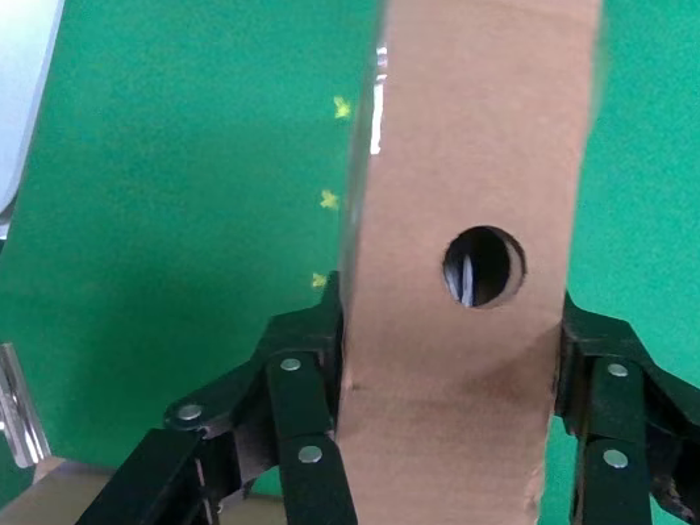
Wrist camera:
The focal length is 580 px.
please estimate depth for the green cloth at (179, 195)
Answer in millimeters.

about 391 millimeters

What's the camera depth reading for the spot at pixel (230, 0) in millimeters?

about 393 millimeters

how far the spot at pixel (121, 241) from the green cloth at (179, 195)
Answer in millimeters.

about 48 millimeters

Please give distance of the spot at pixel (678, 184) from the spot at pixel (32, 116). Answer in millimeters.

about 441 millimeters

